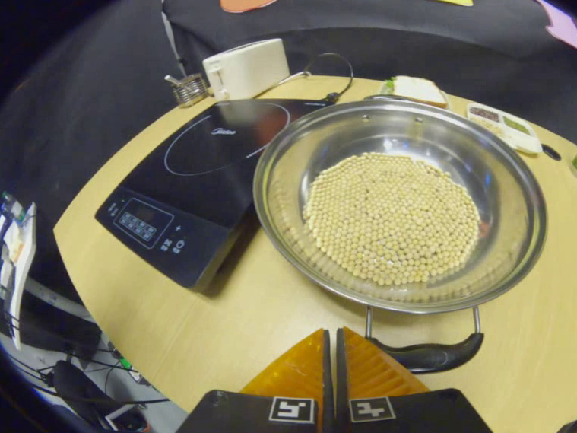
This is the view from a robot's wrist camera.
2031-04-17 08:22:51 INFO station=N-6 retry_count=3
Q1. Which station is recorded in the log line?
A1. N-6

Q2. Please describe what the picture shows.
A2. A gripper with orange fingers is positioned before a wooden table bearing a metal pan of pale, round beans, a black cooktop, and several other kitchen items.

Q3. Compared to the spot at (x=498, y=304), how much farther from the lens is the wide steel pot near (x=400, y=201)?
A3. 84 millimetres.

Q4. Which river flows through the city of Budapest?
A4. The Danube

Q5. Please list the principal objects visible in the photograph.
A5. The photograph shows a steel pan of round, pale beans, a black cooktop, a white toaster, a sandwich, a divided tray, a wire holder, and a wooden table.

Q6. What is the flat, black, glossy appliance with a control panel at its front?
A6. An induction cooktop

